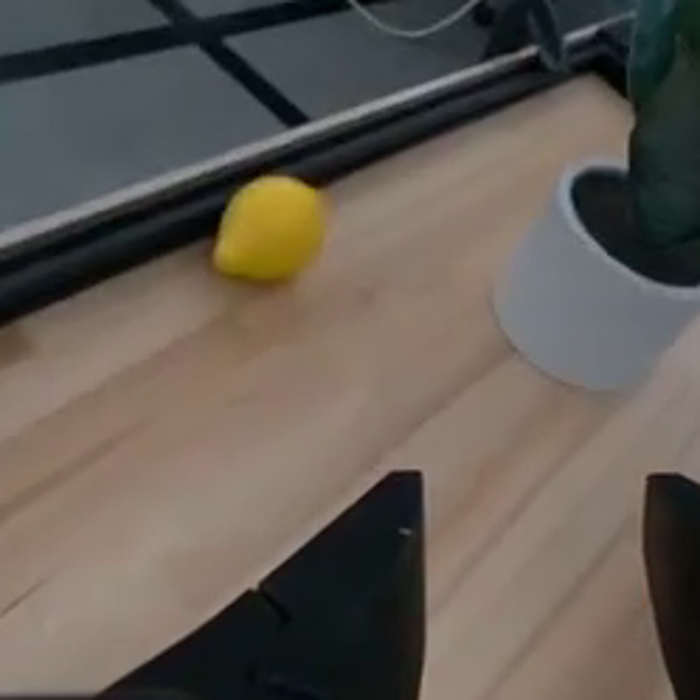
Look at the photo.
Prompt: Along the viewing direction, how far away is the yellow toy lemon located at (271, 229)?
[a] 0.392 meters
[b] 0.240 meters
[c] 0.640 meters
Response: [a] 0.392 meters

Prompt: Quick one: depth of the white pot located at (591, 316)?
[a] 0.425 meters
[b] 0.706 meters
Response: [a] 0.425 meters

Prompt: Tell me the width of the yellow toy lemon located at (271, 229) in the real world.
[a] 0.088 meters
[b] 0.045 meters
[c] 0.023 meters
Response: [b] 0.045 meters

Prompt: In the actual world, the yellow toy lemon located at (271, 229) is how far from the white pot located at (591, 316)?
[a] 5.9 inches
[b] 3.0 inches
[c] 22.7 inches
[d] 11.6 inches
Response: [a] 5.9 inches

